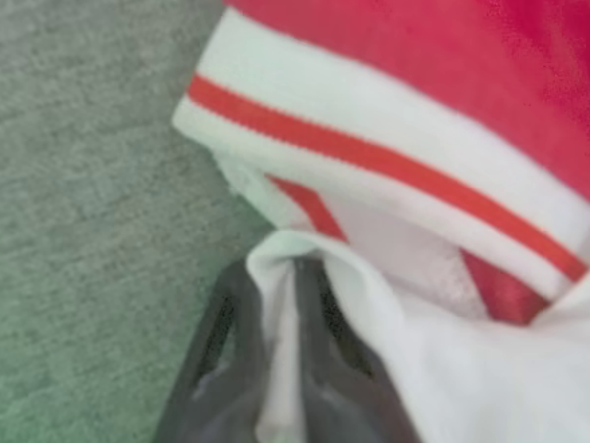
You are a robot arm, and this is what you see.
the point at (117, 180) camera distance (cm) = 9.3
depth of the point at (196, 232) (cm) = 9.5
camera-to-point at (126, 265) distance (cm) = 9.4
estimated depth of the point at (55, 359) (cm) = 9.2
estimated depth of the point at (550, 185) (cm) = 10.1
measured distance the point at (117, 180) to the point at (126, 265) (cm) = 1.2
